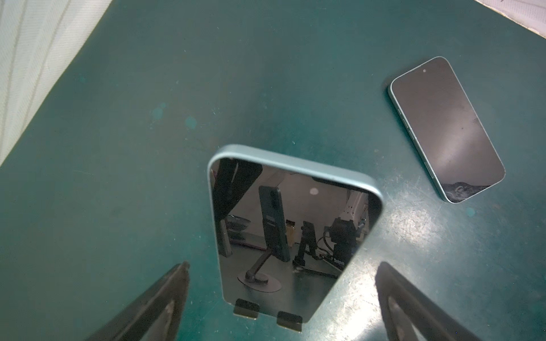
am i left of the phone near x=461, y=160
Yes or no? yes
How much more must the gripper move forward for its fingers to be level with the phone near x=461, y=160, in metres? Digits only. 0.133
